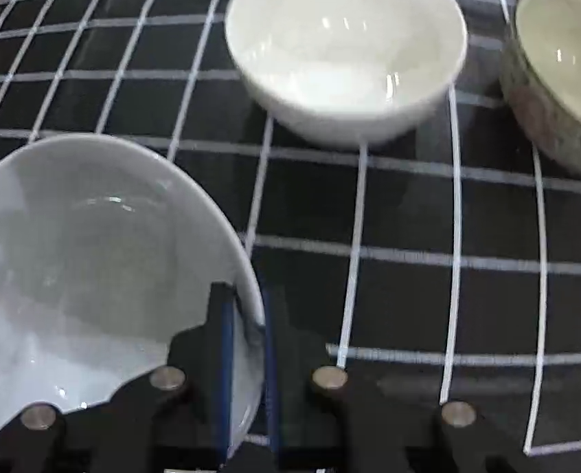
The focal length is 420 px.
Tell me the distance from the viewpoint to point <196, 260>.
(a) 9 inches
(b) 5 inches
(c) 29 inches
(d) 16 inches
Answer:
b
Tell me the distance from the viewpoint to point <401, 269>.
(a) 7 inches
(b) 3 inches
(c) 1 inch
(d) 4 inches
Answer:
a
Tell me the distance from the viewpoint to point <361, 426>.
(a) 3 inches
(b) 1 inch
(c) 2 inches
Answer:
a
